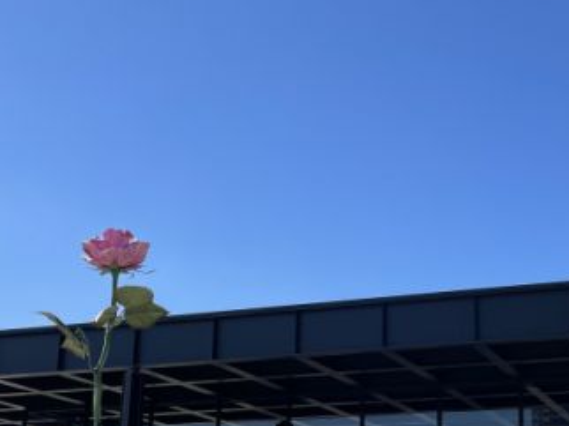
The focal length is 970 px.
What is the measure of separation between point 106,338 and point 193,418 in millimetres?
11123

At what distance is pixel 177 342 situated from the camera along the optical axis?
24.4 meters

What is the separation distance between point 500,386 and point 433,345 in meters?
5.78

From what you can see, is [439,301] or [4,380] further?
[4,380]

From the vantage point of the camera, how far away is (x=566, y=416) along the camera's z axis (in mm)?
27283

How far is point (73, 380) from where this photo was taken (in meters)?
27.4

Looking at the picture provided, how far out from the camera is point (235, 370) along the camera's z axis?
25772mm

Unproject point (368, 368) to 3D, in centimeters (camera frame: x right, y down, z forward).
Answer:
(216, 403, 2472)

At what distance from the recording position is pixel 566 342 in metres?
21.7

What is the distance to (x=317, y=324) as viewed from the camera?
74.9 feet

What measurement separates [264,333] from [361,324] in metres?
2.54

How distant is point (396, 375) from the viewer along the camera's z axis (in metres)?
25.3

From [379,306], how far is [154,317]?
5.05 m

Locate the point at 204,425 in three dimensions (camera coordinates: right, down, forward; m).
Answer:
(-2.61, 6.96, 31.61)

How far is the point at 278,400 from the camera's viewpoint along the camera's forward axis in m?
29.3

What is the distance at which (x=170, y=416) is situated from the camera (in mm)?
31557

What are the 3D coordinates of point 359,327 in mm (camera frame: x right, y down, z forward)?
(1747, 2687, 22331)

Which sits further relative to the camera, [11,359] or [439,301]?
[11,359]

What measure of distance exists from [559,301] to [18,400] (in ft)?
57.5

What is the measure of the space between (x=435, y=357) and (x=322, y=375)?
11.9 feet
